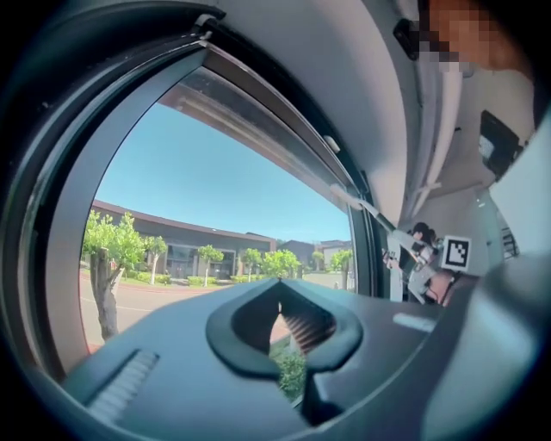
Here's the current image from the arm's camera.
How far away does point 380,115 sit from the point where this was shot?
roughly 304 mm
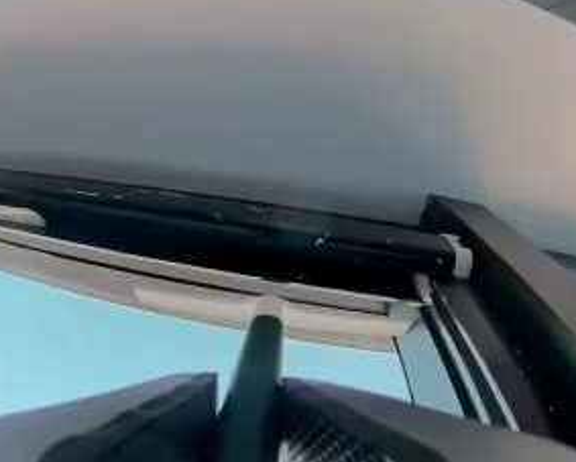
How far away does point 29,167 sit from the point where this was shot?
roughly 344 mm
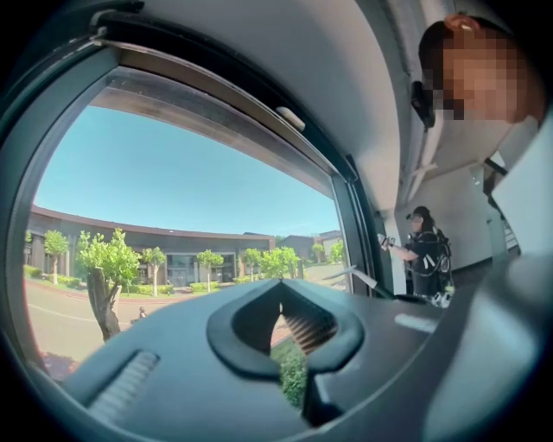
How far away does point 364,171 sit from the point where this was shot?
roughly 594 mm
